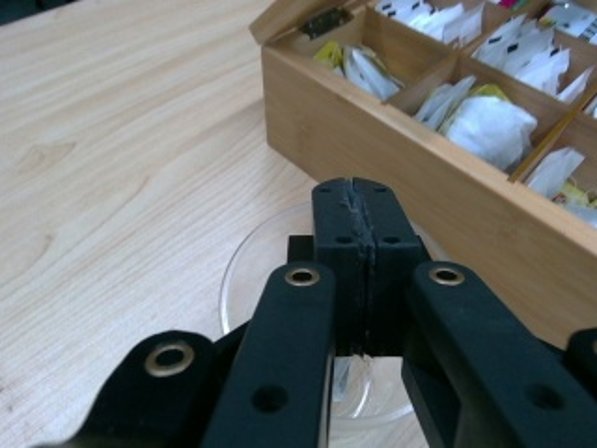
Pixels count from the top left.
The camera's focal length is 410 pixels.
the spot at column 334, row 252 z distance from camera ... 3.4 in
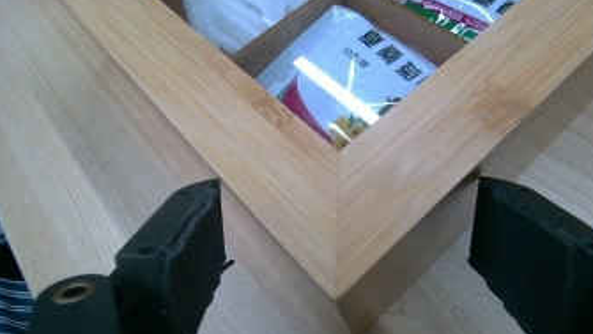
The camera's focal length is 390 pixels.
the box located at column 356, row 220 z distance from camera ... 3.1 in
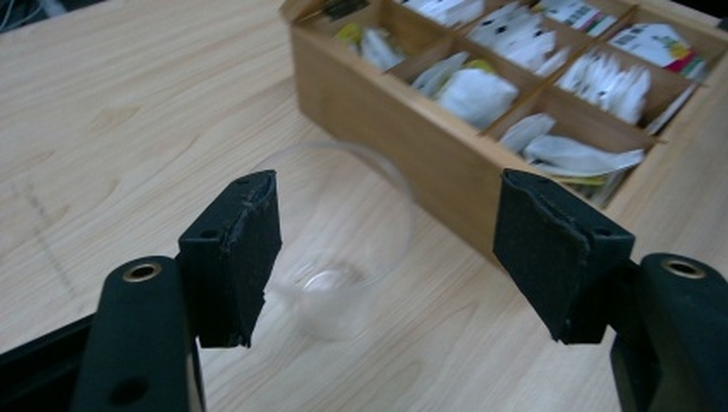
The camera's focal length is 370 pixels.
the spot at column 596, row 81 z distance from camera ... 9.1 in
